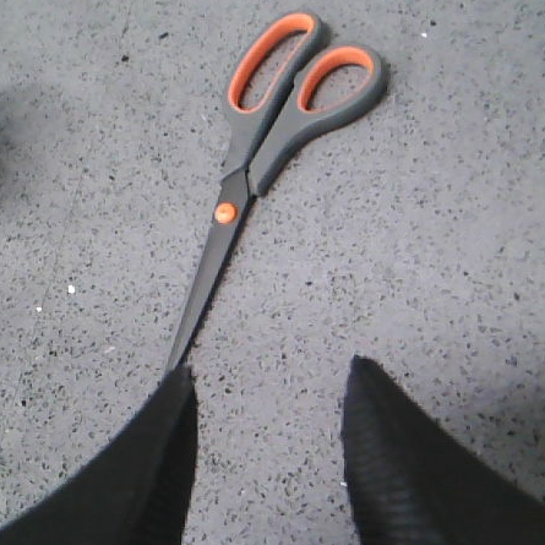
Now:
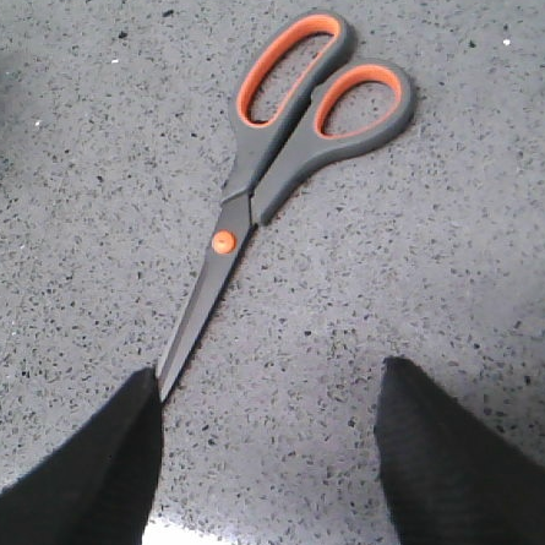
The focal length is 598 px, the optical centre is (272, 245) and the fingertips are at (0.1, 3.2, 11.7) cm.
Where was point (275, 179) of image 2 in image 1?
[267, 154]
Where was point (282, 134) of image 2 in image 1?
[270, 115]
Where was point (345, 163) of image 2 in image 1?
[330, 135]
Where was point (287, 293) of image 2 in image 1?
[287, 251]
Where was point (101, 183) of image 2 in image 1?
[112, 181]
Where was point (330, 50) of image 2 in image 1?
[306, 42]
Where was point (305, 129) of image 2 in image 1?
[290, 108]
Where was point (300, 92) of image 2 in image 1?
[283, 78]
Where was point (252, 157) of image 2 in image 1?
[246, 137]
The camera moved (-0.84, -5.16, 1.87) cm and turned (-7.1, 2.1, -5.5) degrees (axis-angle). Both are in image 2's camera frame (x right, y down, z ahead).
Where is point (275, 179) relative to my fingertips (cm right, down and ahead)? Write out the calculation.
In image 1: (267, 154)
Lens distortion: small
Without the rotation = (267, 154) rotated by (7.1, -2.1, 5.5) degrees = (257, 75)
Parallax in y = 75 - 179 = -104 px
Pixels from centre = 75 - 245 = -170 px
Depth = (focal length * move down - pixels from centre * move ahead) / parallax = (598 * (-5.16) - (-170) * 1.87) / (-104) = (-3085.68 - (-317.9)) / (-104) = -2767.78 / (-104) = 26.6 cm
Right of the camera = (x - centre x) * depth / focal length = (275 - 272) * 26.6 / 598 = 0.1 cm
Down from the camera = (y - centre y) * depth / focal length = (179 - 245) * 26.6 / 598 = -2.9 cm
From the fingertips = (right, down, depth) - fingertips = (0.1, -2.9, 26.6) - (0.1, 3.2, 11.7) = (0.0, -6.1, 14.9) cm
Between the fingers? no
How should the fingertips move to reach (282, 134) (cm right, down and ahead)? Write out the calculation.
In image 1: (270, 115)
Lens distortion: small
Without the rotation = (270, 115) rotated by (7.1, -2.1, 5.5) degrees = (264, 34)
Parallax in y = 34 - 134 = -100 px
Pixels from centre = 34 - 245 = -211 px
Depth = (focal length * move down - pixels from centre * move ahead) / parallax = (598 * (-5.16) - (-211) * 1.87) / (-100) = (-3085.68 - (-394.57)) / (-100) = -2691.11 / (-100) = 26.9 cm
Right of the camera = (x - centre x) * depth / focal length = (282 - 272) * 26.9 / 598 = 0.4 cm
Down from the camera = (y - centre y) * depth / focal length = (134 - 245) * 26.9 / 598 = -5.0 cm
From the fingertips = (right, down, depth) - fingertips = (0.4, -5.0, 26.9) - (0.1, 3.2, 11.7) = (0.3, -8.2, 15.2) cm
Between the fingers? no
